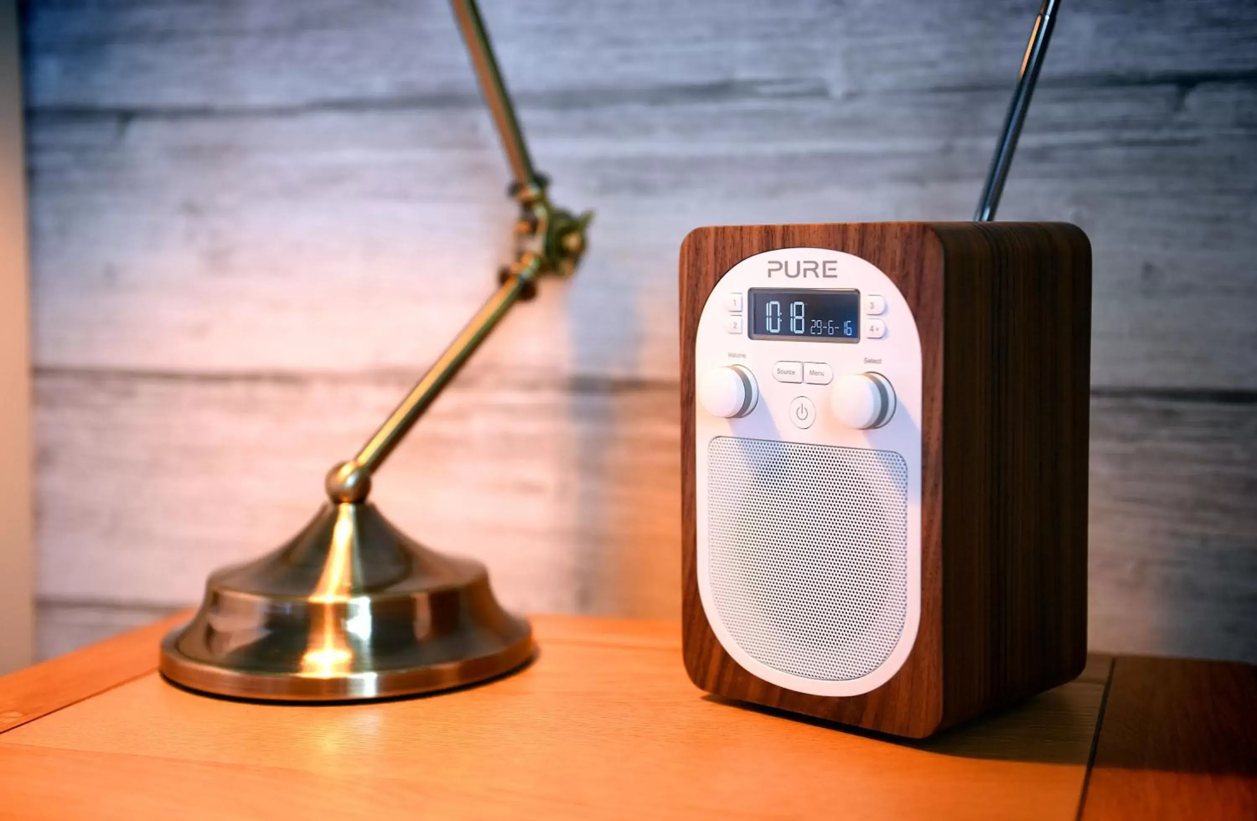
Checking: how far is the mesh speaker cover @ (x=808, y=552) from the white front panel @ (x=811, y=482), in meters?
0.026 meters
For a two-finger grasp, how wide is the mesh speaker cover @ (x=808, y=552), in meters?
0.074 meters
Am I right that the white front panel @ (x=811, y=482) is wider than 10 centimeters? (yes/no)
no
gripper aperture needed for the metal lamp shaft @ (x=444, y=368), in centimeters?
0.9 centimeters
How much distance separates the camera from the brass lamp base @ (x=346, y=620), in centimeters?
77.5 centimeters
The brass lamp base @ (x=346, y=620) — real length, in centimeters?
14.3 centimeters
